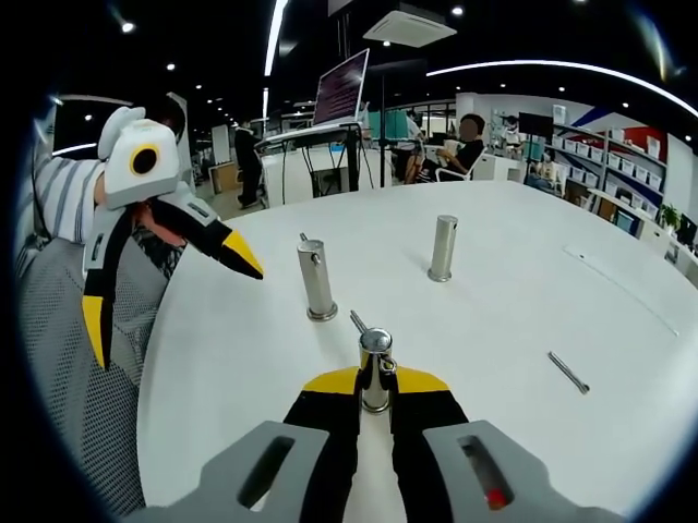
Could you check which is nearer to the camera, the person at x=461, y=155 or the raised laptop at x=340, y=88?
raised laptop
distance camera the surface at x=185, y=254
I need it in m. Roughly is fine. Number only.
0.30
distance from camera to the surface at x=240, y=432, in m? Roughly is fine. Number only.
0.10
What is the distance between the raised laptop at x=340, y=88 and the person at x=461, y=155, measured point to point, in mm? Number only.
1695
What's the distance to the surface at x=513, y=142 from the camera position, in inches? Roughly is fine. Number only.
131
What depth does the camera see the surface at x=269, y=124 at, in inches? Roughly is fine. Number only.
152
